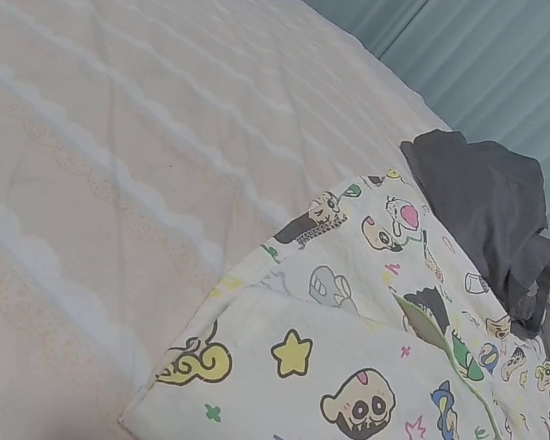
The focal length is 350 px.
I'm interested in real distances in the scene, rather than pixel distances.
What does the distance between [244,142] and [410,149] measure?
0.359m

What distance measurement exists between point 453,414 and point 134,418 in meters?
0.231

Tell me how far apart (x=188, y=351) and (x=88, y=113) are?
172 mm

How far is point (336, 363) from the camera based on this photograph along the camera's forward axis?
17.0 cm

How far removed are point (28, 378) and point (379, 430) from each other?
17.2 cm

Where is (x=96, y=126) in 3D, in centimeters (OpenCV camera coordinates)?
(-10.7, -6.5, 20.7)

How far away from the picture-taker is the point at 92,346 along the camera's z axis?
11.6 centimetres

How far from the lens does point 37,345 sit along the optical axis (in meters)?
0.103

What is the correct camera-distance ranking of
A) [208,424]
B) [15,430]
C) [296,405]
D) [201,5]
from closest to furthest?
[15,430], [208,424], [296,405], [201,5]

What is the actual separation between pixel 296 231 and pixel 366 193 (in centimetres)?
13.3

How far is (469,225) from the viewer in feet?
1.442

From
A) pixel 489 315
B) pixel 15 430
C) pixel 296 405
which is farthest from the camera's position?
pixel 489 315

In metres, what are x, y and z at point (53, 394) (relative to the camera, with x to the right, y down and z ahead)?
(-0.076, 0.059, 0.095)

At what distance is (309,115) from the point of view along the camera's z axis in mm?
423

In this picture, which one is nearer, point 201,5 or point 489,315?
point 489,315

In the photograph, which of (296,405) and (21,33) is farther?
(21,33)

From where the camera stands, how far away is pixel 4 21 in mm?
242

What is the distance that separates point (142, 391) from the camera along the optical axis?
0.115m

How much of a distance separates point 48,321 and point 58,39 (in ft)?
0.860

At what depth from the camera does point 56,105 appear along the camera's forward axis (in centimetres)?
19.9

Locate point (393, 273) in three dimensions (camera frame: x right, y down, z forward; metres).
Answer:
(0.093, 0.038, 0.278)

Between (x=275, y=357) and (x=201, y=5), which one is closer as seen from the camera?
(x=275, y=357)

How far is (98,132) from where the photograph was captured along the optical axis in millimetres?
204
